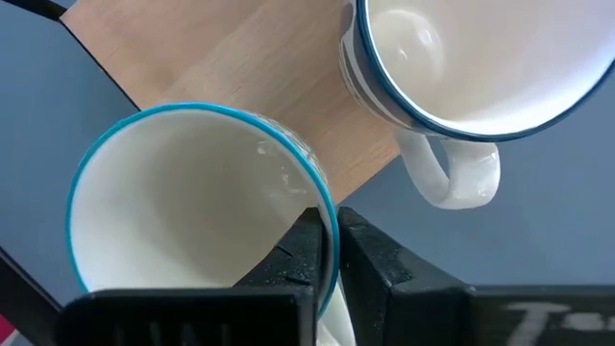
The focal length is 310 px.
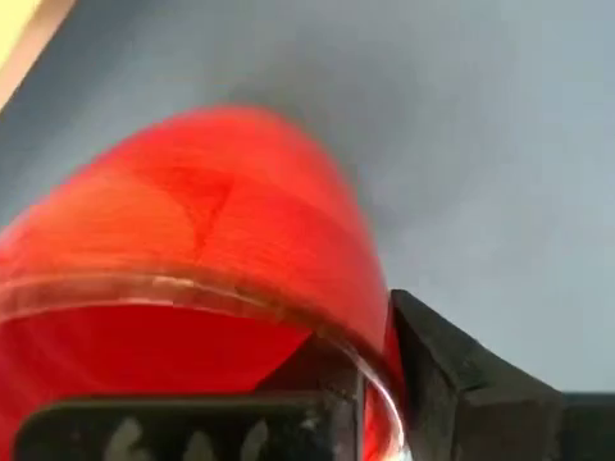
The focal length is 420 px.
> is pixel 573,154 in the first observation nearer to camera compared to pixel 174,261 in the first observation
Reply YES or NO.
NO.
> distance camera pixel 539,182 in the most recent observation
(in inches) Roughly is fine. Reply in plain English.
Approximately 6 inches.
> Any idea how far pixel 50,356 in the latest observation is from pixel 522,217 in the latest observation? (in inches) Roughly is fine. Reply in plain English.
I get 6 inches.
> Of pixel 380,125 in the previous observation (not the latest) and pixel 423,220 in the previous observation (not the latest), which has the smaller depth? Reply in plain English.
Pixel 380,125 in the previous observation (not the latest) is in front.
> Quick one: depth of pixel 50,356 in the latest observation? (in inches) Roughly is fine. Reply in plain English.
Close to 4 inches.
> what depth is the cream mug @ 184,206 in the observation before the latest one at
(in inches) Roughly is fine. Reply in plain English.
That's 5 inches.
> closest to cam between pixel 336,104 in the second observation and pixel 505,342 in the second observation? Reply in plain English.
Closer: pixel 336,104 in the second observation
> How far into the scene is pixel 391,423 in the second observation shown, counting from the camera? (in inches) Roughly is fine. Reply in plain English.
Roughly 3 inches.
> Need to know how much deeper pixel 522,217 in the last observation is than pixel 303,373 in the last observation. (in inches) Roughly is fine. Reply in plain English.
4 inches, approximately.
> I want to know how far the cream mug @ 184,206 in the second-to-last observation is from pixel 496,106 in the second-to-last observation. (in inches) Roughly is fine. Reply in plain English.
My estimate is 5 inches.
